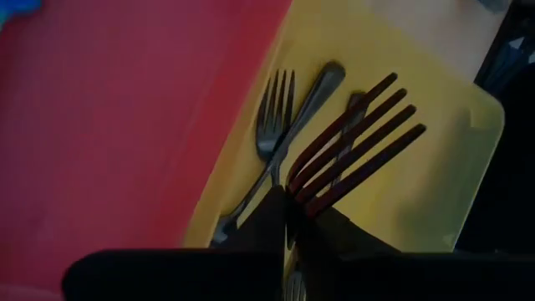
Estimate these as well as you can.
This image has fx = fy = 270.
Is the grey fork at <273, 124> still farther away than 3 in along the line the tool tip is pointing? Yes
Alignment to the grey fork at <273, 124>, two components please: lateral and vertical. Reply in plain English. Move the gripper 0.3 in left and 0.2 in up.
